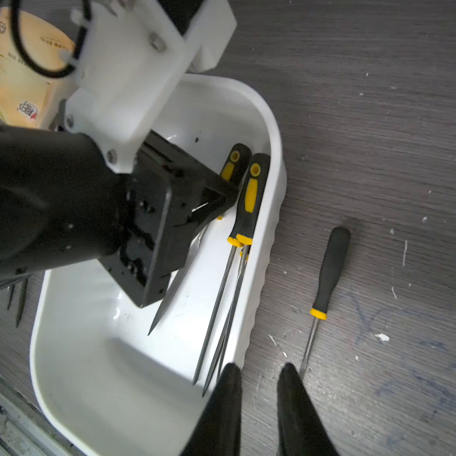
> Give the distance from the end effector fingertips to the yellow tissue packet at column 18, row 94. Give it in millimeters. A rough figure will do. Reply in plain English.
Distance is 339 millimetres.
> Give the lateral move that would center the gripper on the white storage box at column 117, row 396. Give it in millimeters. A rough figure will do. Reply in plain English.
Best guess: 123 millimetres to the left.
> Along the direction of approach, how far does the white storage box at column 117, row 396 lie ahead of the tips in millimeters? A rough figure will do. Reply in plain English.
About 71 millimetres, forward only.
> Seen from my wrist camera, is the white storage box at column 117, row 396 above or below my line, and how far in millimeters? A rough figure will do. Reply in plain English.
Moving 126 millimetres down aligns it.
